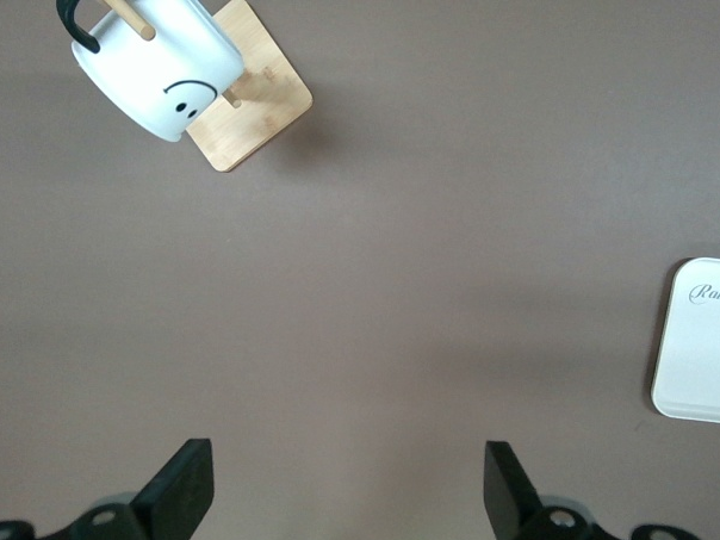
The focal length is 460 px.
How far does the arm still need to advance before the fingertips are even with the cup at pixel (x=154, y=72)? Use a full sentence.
In the pointing direction, the distance still to close between the jaws and the cup at pixel (x=154, y=72) is 15.7 cm.

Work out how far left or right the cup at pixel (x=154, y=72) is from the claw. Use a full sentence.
To be in line with the cup at pixel (x=154, y=72), the fingertips should slide 13.9 cm left.

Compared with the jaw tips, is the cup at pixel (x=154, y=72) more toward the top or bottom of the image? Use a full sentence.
The cup at pixel (x=154, y=72) is closer to the top edge than the jaw tips.

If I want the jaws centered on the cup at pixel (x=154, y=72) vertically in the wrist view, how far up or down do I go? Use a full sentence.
Aligning the fingers with the cup at pixel (x=154, y=72), as seen in the wrist camera, takes a vertical move of 19.5 cm up.

